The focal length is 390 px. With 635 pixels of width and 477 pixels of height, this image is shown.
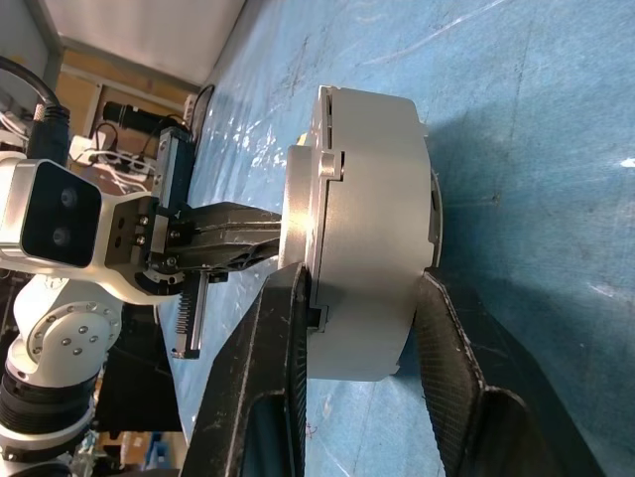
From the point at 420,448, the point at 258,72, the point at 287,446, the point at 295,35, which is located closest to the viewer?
the point at 287,446

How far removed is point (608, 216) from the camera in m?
0.085

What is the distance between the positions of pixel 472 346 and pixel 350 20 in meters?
0.238

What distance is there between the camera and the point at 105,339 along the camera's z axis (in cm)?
27.6

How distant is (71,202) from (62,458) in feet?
0.800

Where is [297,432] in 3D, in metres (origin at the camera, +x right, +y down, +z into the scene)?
(-0.003, 0.031, 0.064)

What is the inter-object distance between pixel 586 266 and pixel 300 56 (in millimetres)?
301

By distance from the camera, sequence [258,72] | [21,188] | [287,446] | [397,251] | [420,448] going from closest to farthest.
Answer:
[287,446]
[397,251]
[420,448]
[21,188]
[258,72]

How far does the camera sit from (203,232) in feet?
0.613

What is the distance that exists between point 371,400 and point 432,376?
0.063m

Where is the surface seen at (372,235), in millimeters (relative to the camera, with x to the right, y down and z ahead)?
(13, -1, 92)

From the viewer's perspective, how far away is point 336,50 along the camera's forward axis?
0.837 ft

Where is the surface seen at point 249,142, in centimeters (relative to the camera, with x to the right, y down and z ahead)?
(-7.1, -10.7, 42.9)

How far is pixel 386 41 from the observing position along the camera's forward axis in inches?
7.70

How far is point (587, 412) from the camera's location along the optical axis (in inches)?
3.16

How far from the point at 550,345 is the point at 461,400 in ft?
0.128

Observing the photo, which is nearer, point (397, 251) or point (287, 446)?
point (287, 446)

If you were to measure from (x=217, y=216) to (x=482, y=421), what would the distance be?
0.480 feet

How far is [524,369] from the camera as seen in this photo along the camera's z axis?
6.3 cm

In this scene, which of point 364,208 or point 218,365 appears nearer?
point 218,365

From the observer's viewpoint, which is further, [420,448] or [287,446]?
[420,448]

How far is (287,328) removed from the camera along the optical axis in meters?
0.071

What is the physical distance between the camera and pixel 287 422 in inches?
2.43
